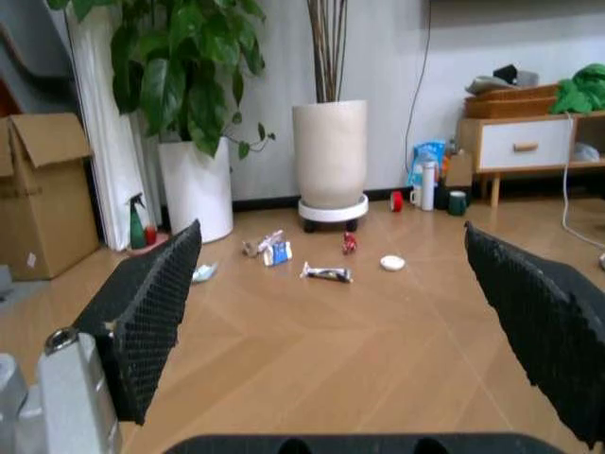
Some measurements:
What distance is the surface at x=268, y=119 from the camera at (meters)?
1.998 m
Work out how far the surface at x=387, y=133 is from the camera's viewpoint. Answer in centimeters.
199.2 cm
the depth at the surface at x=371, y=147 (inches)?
79.3 in
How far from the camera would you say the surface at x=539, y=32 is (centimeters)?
182.3 cm
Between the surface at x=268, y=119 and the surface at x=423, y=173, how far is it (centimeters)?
99.1 cm
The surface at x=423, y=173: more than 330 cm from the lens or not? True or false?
False
